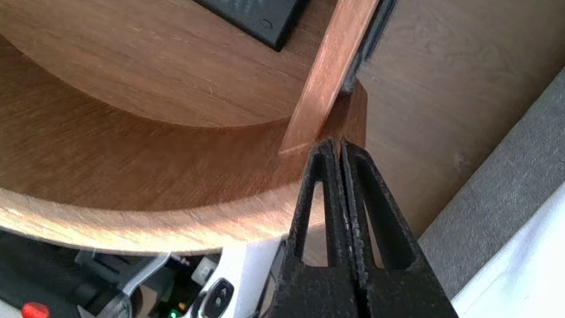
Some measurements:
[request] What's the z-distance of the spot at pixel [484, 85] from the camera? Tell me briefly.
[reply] Looks like 65.6cm.
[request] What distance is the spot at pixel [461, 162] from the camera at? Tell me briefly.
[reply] Somewhere near 71.9cm.
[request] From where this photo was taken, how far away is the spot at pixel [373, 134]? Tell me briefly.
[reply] Estimated at 75.5cm.
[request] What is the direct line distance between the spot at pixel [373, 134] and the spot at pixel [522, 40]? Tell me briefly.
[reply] Best guess: 30.8cm.
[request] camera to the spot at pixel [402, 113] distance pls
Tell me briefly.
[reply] Maybe 72.2cm.
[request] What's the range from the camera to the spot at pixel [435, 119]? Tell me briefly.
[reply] 70.6cm from the camera.
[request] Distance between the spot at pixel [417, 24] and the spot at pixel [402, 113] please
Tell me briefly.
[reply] Straight line: 16.7cm.
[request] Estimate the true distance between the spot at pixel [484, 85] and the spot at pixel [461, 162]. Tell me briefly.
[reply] About 15.5cm.
